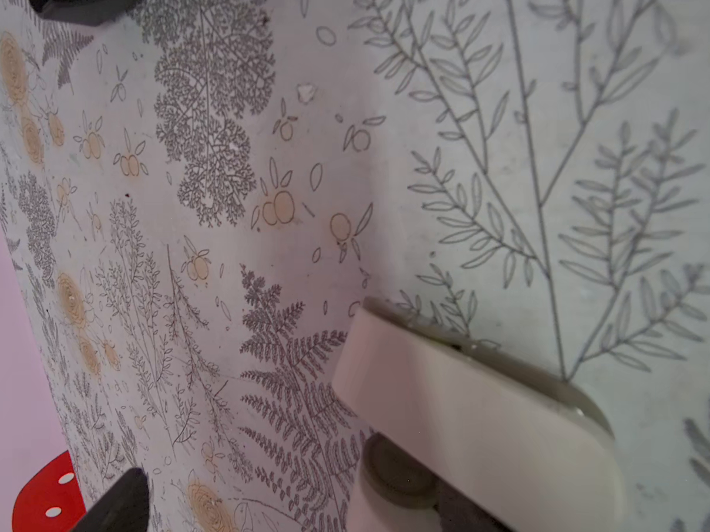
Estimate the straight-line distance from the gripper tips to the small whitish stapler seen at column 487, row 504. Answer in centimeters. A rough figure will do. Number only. 4
